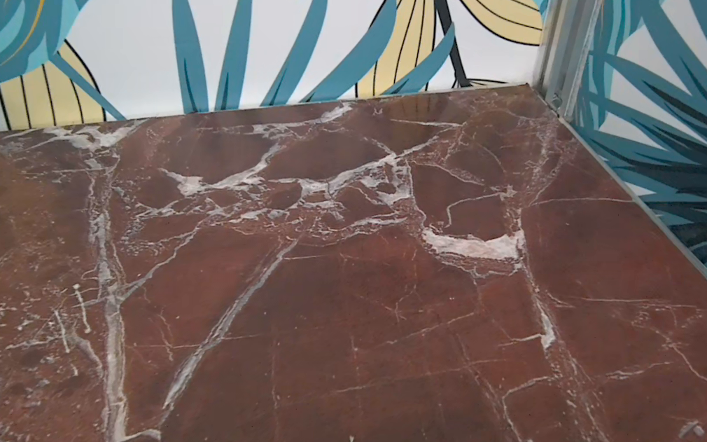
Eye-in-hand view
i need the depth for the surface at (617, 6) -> 40.2 cm
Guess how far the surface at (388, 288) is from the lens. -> 26.8 cm
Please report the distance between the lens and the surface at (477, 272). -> 27.4 cm
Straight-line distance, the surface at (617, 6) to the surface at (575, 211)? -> 20.9 cm
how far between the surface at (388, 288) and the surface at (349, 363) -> 5.1 cm
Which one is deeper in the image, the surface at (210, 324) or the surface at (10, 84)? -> the surface at (10, 84)
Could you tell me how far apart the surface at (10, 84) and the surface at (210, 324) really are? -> 30.4 cm
